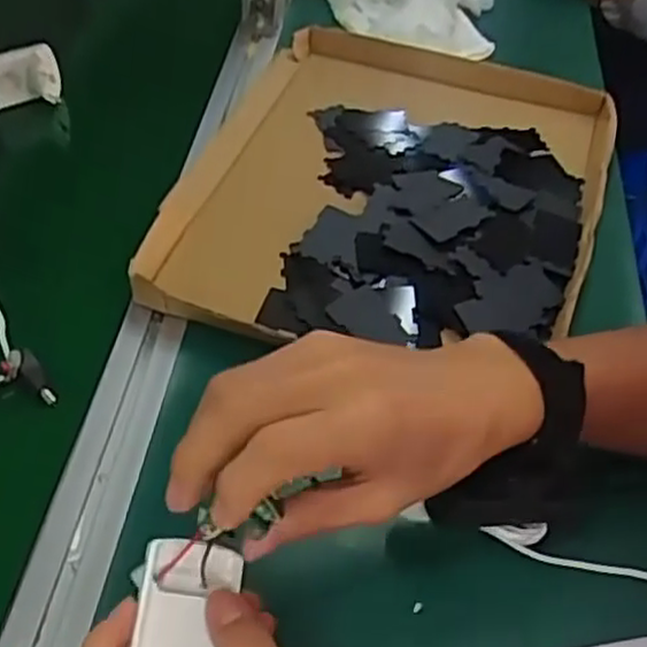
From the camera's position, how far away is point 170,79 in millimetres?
1307

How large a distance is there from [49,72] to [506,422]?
50.5 cm

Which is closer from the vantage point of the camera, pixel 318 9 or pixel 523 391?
pixel 523 391

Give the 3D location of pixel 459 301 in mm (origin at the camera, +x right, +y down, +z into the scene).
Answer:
(87, -12, 506)

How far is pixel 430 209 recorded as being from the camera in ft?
1.825

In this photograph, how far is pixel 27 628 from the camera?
1.196ft

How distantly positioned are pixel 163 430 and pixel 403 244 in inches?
7.92

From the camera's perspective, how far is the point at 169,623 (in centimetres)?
29.2

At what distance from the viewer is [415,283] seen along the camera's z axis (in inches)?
20.15

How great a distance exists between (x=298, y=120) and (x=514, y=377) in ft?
1.289

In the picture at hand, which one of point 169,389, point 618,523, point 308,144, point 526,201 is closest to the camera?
point 618,523

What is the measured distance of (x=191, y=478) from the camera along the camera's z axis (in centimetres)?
27.8

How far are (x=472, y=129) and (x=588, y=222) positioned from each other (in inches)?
5.93

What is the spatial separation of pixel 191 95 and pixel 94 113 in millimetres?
162

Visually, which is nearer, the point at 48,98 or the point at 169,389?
the point at 169,389

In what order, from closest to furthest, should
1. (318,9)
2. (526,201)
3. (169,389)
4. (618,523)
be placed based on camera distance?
(618,523)
(169,389)
(526,201)
(318,9)

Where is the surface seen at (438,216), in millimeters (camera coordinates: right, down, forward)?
(80, -72, 553)

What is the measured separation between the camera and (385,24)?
755mm

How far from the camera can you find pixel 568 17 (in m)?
0.891

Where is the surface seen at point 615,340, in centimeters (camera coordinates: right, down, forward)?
(15.0, 1.0, 39.9)

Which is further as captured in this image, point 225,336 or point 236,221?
point 236,221

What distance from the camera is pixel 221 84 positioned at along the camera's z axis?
2.248 ft

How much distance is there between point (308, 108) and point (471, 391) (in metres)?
0.434
